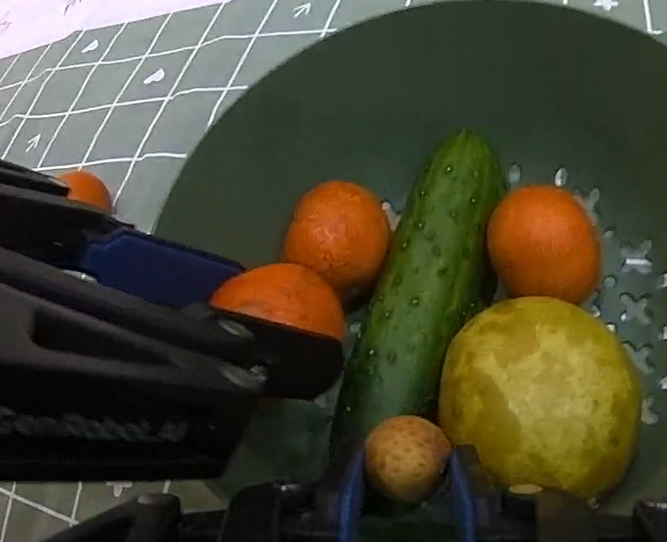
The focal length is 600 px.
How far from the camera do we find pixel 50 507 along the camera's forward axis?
0.26m

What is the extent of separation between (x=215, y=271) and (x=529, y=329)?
0.311 feet

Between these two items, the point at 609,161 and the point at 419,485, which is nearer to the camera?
the point at 419,485

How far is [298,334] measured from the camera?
0.15m

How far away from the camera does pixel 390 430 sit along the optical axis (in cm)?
14.2

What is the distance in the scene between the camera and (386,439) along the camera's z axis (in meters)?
0.14

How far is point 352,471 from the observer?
0.12m

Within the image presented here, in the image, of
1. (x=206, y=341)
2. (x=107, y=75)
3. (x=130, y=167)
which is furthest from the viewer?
(x=107, y=75)

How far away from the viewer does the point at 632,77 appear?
0.19 metres

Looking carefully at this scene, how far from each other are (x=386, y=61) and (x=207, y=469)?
18.1 centimetres

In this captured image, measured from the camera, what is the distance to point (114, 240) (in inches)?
6.40

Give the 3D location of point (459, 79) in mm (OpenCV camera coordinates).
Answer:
(49, -78, 236)

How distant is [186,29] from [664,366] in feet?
1.24

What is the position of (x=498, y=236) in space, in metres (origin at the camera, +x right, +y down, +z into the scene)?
(0.057, -0.012, 0.208)

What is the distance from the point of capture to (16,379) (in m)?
0.07

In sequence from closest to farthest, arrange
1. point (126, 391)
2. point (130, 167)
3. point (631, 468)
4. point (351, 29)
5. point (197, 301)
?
1. point (126, 391)
2. point (631, 468)
3. point (197, 301)
4. point (351, 29)
5. point (130, 167)

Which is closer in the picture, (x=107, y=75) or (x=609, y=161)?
(x=609, y=161)

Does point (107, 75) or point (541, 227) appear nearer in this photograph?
point (541, 227)

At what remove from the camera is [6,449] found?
7.2 centimetres

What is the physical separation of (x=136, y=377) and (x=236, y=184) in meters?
0.15

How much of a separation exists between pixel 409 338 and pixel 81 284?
0.12 metres

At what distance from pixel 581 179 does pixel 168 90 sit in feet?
0.87

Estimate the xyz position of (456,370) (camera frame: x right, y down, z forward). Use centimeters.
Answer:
(3.5, 2.9, 17.4)
